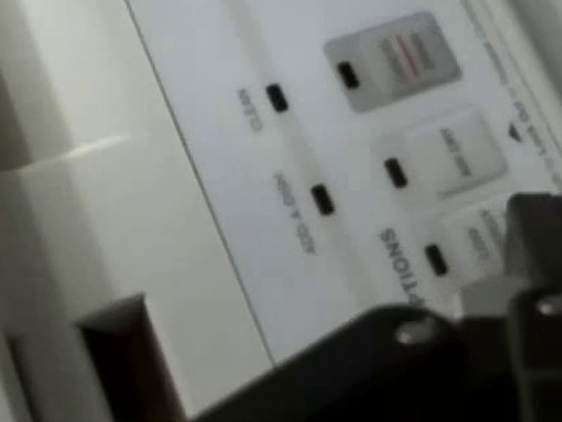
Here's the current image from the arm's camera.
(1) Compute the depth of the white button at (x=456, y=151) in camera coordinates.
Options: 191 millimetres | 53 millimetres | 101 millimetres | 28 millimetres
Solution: 191 millimetres
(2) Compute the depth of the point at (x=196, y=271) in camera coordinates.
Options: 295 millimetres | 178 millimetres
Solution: 178 millimetres
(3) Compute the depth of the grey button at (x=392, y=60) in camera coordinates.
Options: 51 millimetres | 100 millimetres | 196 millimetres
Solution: 196 millimetres
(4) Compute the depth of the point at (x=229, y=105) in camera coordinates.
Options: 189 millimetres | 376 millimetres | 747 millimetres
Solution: 189 millimetres
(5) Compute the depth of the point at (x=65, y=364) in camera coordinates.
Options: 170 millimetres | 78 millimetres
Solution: 170 millimetres
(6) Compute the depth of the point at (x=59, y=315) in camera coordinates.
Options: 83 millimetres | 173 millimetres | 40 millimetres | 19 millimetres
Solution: 173 millimetres
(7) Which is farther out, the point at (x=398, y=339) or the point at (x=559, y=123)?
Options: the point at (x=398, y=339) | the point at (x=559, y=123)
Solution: the point at (x=559, y=123)
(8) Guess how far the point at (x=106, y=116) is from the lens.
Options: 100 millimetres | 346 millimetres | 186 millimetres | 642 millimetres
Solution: 186 millimetres
